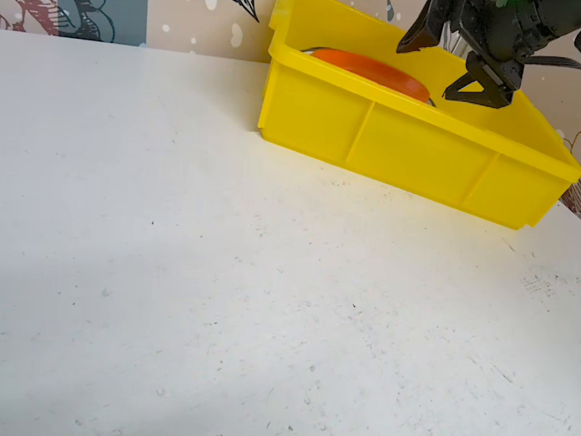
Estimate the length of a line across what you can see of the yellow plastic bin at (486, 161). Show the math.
Real size ≈ 34.8 cm
Edges: (271, 56), (566, 189)
Size in pixels = √((566 − 271)² + (189 − 56)²) = 324 px
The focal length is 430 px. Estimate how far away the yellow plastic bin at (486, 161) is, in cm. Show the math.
Distance from the camera = focal length × real size ÷ size in pixels = 430 × 34.8 ÷ 324 = 46.2 cm
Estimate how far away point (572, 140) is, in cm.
70.1
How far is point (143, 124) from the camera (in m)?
0.39
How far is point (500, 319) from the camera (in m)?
0.40
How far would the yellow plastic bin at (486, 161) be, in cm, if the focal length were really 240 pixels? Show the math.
Distance from the camera = focal length × real size ÷ size in pixels = 240 × 34.8 ÷ 324 = 25.8 cm
